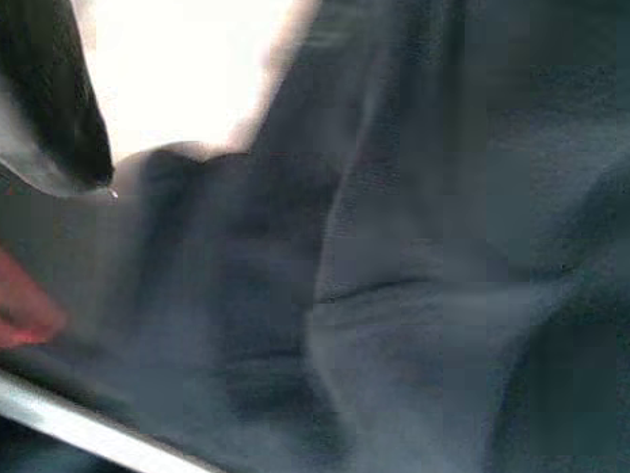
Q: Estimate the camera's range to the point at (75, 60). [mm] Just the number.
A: 71
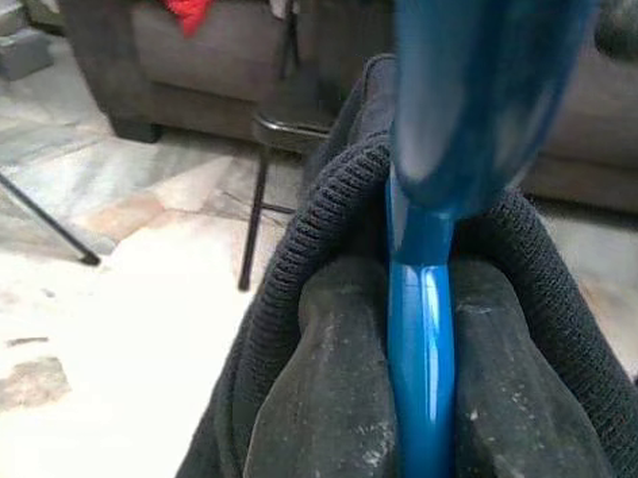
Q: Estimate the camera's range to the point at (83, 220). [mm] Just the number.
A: 1283
